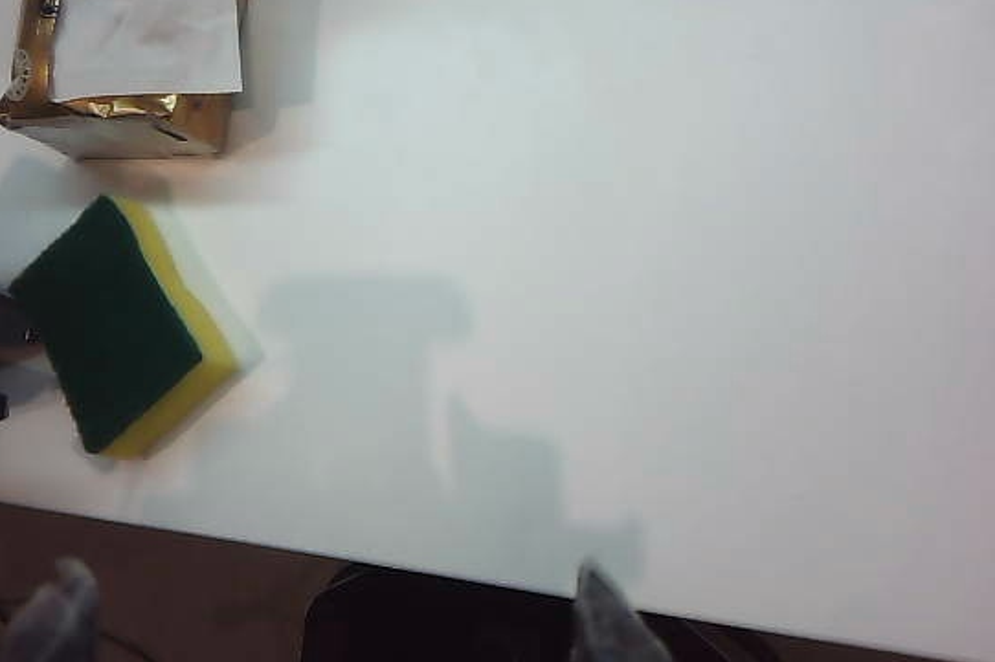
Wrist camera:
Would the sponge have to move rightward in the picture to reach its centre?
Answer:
yes
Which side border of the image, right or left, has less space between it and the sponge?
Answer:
left
